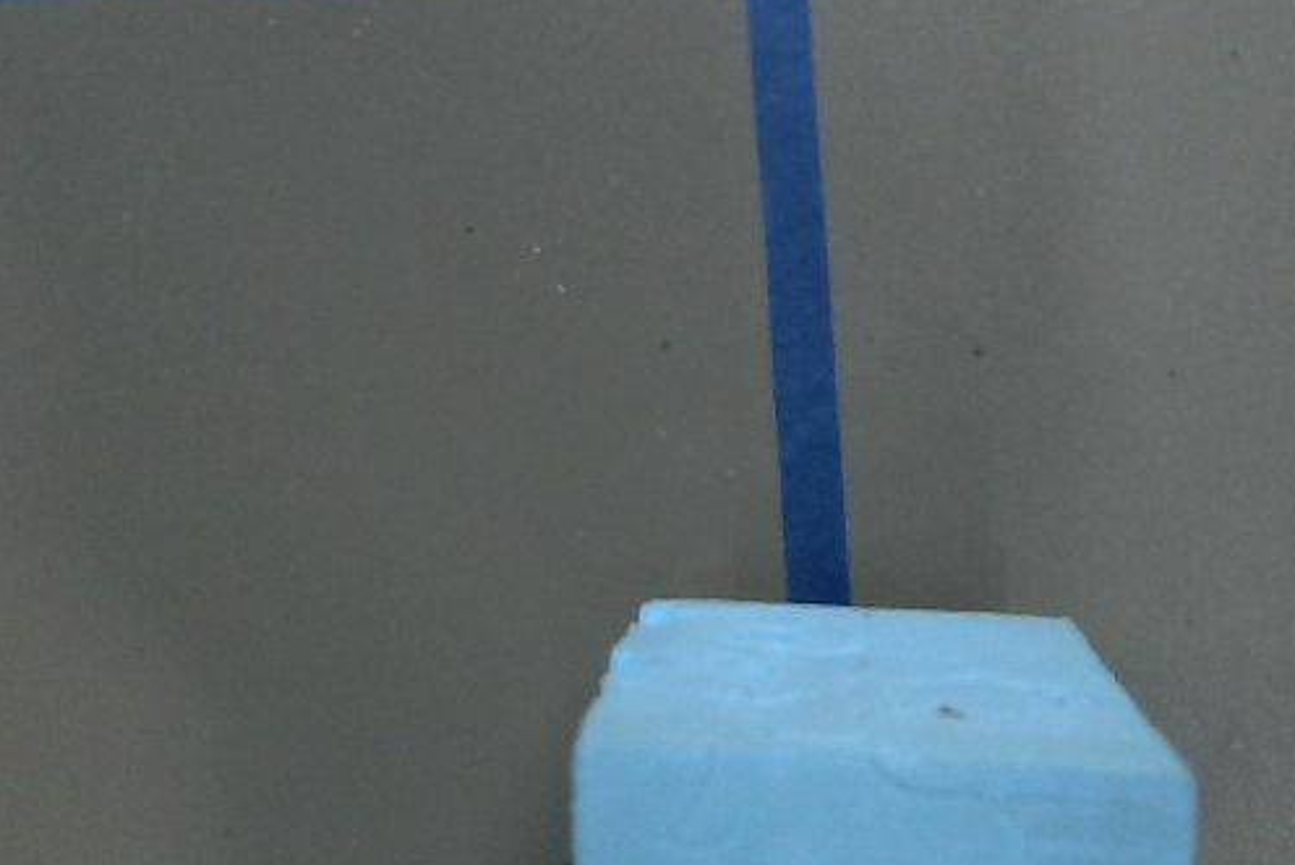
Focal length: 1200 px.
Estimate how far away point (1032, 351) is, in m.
0.192
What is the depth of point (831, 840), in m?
0.112
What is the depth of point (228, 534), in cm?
19.5
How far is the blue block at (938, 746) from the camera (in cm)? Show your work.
True span ≈ 5.7 cm
Opposite edges: (578, 746), (1168, 746)
Span in the image = 1168 - 578 = 590 px
Distance from the camera = focal length · true span / span in the image = 1200 · 5.7 / 590 = 11.6 cm
